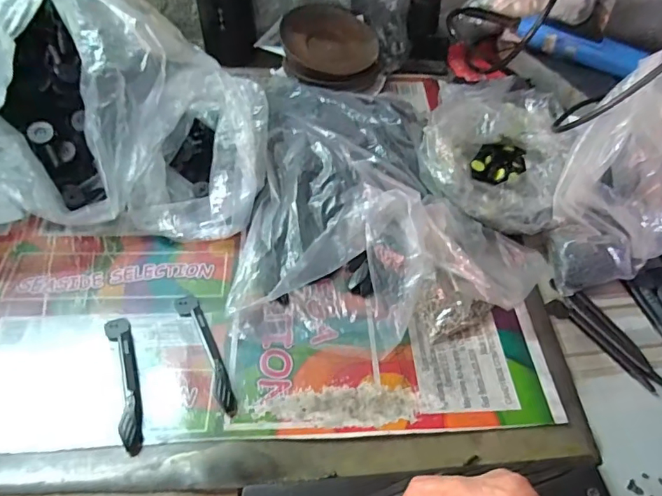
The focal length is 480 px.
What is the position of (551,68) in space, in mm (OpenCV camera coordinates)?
(283, -228, 622)

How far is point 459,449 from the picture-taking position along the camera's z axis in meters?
0.305

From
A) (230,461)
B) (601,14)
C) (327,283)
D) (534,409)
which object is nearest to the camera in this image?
(230,461)

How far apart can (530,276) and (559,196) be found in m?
0.078

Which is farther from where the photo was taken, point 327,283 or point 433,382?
point 327,283

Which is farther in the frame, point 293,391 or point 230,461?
point 293,391

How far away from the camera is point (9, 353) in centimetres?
34.5

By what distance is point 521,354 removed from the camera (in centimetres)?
35.7

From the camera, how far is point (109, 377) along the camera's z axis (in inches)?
12.95

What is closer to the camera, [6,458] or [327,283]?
[6,458]

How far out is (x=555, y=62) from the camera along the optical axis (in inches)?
24.38

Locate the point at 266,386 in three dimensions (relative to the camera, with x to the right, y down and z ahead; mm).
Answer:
(-45, 98, 332)

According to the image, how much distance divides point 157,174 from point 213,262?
0.317 ft

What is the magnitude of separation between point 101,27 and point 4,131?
108mm

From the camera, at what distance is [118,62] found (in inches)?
14.77

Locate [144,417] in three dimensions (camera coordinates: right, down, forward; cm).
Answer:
(-12.4, 11.4, 31.6)

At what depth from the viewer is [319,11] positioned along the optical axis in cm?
64.0

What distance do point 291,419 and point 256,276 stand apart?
11.5 centimetres

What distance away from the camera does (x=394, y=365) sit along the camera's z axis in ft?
1.136

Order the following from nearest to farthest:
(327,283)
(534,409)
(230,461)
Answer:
(230,461), (534,409), (327,283)

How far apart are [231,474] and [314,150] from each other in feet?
0.915

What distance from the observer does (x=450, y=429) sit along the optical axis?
0.313 metres

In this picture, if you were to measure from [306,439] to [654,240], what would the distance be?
32.2cm
